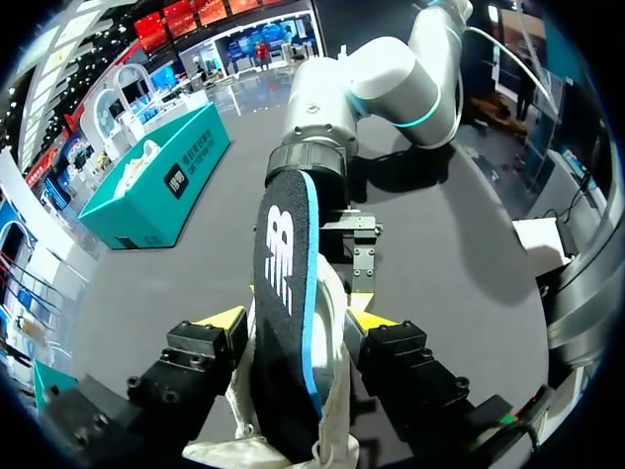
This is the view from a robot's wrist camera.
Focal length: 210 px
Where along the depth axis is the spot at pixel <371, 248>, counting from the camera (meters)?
It's 0.194 meters away.
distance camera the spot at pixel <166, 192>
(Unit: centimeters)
The depth is 30.8 centimeters.
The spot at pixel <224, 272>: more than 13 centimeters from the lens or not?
Yep.
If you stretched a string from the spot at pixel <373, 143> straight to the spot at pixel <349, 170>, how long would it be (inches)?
About 4.4 inches apart.
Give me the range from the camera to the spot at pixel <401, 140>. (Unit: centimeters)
Around 41.1 centimeters.
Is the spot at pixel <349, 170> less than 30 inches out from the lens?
Yep.
